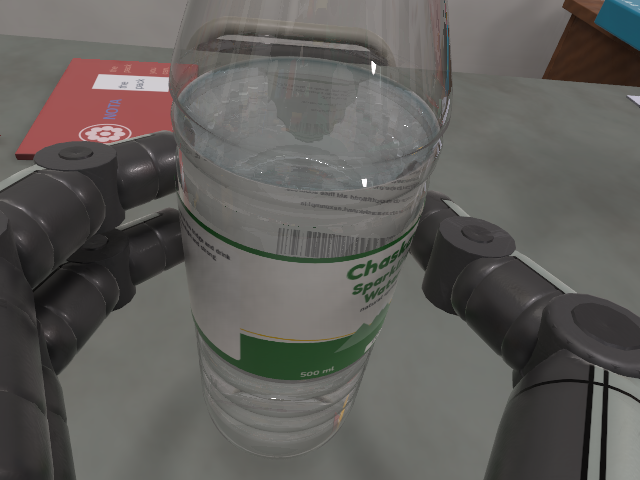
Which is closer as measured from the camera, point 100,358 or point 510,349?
point 510,349

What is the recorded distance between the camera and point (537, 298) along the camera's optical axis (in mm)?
89

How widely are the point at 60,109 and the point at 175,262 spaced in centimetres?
42.9

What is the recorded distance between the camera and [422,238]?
4.51 inches

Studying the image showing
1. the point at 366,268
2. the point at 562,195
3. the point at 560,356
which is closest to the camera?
the point at 560,356

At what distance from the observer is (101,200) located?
94mm

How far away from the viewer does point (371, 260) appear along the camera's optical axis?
0.330 ft

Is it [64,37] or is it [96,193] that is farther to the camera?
[64,37]

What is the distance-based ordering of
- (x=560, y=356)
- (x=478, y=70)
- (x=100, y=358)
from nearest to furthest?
(x=560, y=356) → (x=100, y=358) → (x=478, y=70)

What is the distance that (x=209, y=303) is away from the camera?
116mm

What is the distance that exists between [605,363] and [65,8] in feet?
4.865

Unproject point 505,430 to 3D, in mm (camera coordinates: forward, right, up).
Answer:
(68, 28, -29)

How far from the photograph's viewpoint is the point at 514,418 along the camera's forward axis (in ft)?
0.225

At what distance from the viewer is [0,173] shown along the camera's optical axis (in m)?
0.386

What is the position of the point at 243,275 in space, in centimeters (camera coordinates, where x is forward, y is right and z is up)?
(10.1, -1.7, -0.8)

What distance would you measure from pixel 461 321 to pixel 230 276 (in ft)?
0.851

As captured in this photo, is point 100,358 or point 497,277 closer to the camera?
point 497,277

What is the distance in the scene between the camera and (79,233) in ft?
0.287

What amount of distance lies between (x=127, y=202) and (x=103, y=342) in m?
0.211

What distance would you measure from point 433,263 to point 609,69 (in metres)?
1.108

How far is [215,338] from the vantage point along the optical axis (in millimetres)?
125

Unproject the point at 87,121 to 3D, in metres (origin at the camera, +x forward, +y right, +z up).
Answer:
(0.448, -0.234, 0.119)

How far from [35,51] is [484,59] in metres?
1.264
